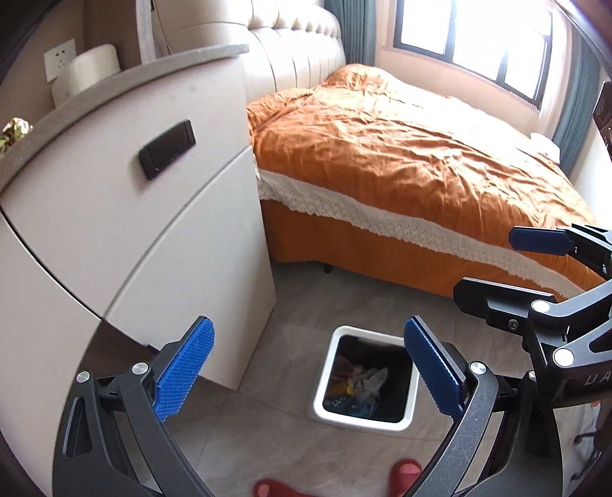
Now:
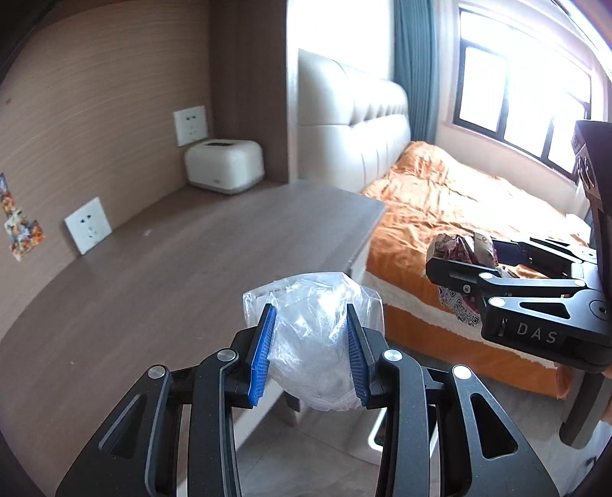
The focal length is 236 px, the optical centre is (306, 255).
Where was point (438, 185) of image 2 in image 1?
[376, 94]
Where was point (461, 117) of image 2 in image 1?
[403, 41]
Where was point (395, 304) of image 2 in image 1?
[324, 212]
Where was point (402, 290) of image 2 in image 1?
[330, 190]
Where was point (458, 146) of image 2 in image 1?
[400, 68]
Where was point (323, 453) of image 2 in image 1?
[278, 422]
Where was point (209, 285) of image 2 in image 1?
out of view
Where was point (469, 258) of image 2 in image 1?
moved
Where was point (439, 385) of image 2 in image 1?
on the gripper
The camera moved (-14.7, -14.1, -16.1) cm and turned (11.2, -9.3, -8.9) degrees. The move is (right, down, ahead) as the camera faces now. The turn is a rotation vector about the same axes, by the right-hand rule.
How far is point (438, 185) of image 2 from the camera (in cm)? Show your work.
Match in image 1: (376, 94)
Lens distortion: too large to triangulate
Depth ≈ 119.2 cm
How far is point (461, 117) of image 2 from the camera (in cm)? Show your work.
Match in image 1: (403, 41)
Lens distortion: too large to triangulate
Depth ≈ 164.9 cm
